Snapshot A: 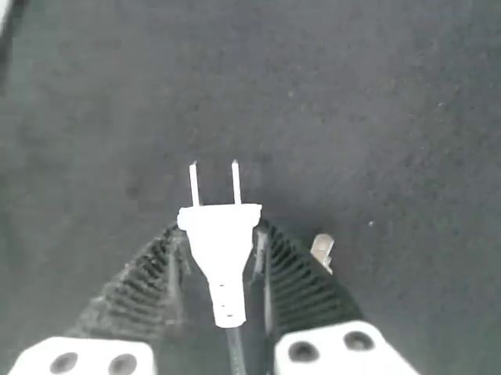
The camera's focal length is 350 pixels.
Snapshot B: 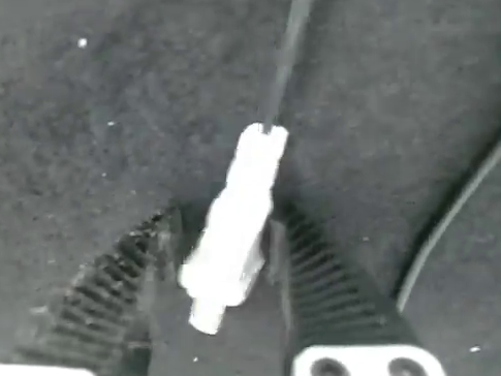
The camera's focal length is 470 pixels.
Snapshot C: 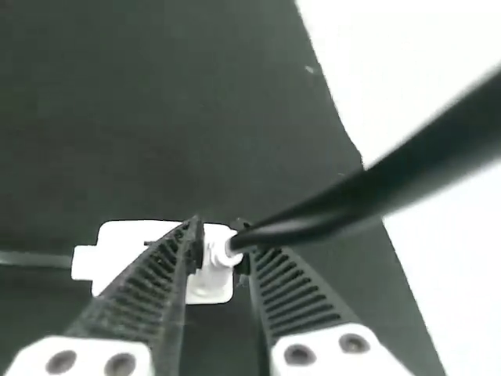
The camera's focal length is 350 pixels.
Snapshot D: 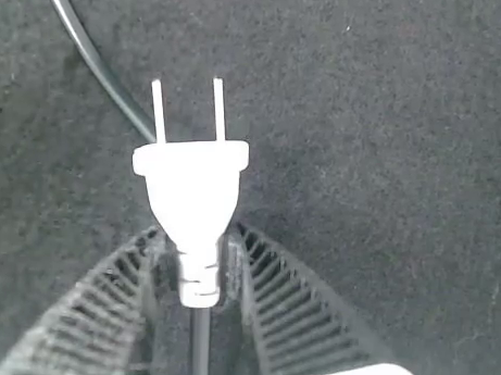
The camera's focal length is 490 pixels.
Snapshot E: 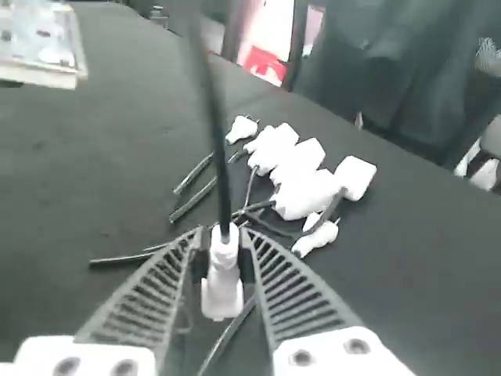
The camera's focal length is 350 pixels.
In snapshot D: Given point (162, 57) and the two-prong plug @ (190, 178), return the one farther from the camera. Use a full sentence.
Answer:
For point (162, 57) versus the two-prong plug @ (190, 178), the deeper object is point (162, 57).
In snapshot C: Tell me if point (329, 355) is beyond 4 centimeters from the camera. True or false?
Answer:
true
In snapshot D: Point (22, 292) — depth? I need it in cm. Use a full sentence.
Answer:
From the lens, point (22, 292) is about 14.6 centimeters away.
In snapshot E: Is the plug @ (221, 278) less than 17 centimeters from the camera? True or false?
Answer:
true
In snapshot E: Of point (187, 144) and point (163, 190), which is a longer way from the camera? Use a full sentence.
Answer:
Of the pair point (187, 144) and point (163, 190), the one farther out is point (187, 144).
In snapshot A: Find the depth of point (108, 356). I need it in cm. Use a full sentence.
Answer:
The distance from the camera to point (108, 356) is 7.2 centimeters.
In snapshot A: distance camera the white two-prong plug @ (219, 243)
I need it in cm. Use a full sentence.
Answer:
The white two-prong plug @ (219, 243) has a depth from the camera of 11.4 centimeters.
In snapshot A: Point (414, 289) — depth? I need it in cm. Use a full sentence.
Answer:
The range from the camera to point (414, 289) is 15.5 centimeters.
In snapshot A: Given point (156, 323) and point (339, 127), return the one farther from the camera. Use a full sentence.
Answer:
When point (156, 323) and point (339, 127) are compared by camera distance, the farther is point (339, 127).
